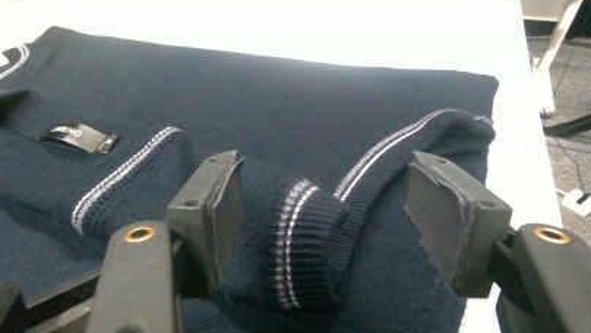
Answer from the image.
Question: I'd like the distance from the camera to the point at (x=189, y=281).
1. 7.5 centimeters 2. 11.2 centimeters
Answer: 1.

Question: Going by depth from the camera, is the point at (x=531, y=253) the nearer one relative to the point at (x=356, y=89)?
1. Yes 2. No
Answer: 1.

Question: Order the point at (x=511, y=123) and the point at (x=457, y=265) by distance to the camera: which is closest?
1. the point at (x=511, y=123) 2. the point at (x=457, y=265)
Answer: 2.

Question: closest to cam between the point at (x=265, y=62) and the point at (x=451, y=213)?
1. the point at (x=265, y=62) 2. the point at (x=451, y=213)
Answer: 2.

